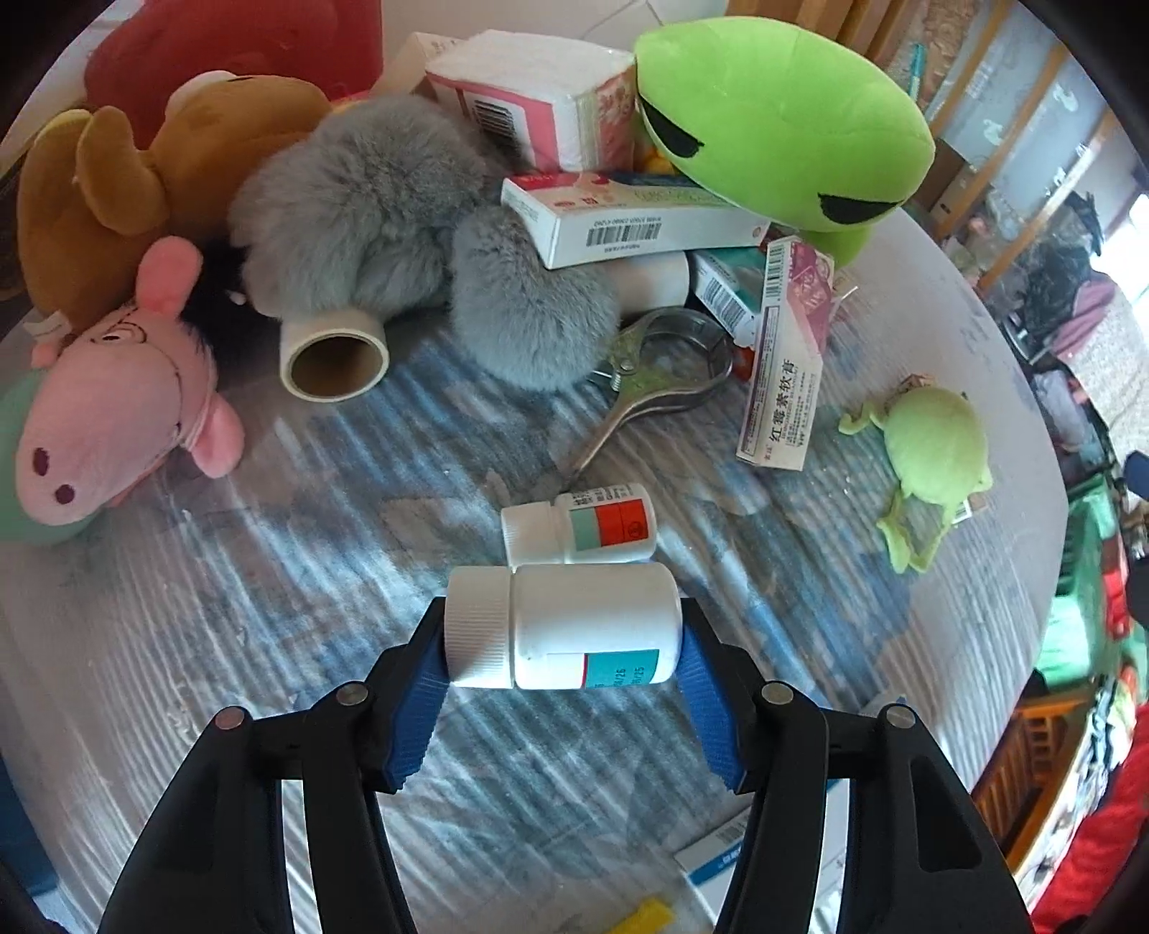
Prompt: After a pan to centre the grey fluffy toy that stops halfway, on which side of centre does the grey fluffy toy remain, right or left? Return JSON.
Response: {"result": "left"}

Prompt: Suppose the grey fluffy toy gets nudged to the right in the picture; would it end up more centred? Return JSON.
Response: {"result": "yes"}

